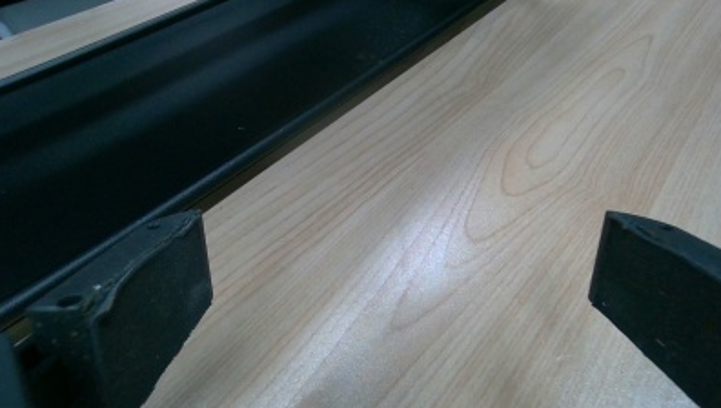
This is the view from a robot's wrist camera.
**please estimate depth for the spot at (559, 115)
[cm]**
Approximately 24.0 centimeters.

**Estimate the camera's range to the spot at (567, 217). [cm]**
The camera is 18.7 centimeters from the spot at (567, 217).

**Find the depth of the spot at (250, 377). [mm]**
148 millimeters.

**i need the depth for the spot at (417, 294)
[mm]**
166 millimeters, roughly.

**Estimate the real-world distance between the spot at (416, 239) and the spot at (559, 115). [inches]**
They're about 5.1 inches apart.

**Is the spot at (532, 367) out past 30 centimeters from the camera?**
no

